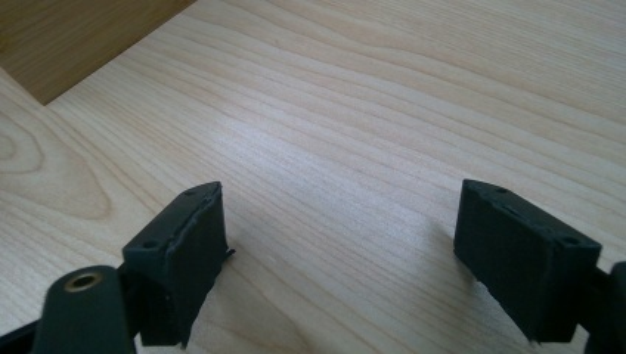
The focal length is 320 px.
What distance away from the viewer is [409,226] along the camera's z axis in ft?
0.346

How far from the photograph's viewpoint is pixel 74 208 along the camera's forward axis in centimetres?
10.9

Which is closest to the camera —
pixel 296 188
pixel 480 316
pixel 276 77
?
pixel 480 316

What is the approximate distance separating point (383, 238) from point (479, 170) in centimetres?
4.6

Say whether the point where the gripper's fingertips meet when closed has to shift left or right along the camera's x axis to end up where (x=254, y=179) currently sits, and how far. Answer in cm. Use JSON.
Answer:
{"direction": "left", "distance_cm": 2.9}

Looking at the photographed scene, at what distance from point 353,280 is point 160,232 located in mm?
58

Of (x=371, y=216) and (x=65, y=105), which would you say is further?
(x=65, y=105)

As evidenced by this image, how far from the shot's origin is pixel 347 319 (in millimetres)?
92

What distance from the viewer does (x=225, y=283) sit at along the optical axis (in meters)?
0.097

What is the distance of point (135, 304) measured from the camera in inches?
2.25

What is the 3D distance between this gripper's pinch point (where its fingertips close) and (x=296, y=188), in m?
0.015

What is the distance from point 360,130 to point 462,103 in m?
0.045

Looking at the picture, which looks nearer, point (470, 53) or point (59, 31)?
point (59, 31)

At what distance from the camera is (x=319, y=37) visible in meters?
0.153

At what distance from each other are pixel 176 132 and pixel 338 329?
93mm

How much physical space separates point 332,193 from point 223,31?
4.01 inches

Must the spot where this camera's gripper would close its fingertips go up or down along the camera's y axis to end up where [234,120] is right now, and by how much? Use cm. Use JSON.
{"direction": "up", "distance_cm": 3.1}

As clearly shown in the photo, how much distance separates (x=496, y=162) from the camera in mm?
118

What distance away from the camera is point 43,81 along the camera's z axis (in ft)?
0.418

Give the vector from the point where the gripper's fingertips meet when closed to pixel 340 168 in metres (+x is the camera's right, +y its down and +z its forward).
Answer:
(0.001, -0.012, 0.004)

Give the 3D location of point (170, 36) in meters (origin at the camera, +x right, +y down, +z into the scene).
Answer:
(-0.068, -0.069, 0.154)

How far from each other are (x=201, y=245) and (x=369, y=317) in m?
0.052

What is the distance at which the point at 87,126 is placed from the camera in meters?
0.127

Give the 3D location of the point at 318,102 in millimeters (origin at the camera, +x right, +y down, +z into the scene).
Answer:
(3, -31, 133)

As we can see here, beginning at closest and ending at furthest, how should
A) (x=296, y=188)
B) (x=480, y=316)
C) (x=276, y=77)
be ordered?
(x=480, y=316), (x=296, y=188), (x=276, y=77)

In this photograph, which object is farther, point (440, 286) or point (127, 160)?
point (127, 160)

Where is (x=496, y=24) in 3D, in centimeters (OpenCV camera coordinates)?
(9.2, -7.6, 15.7)
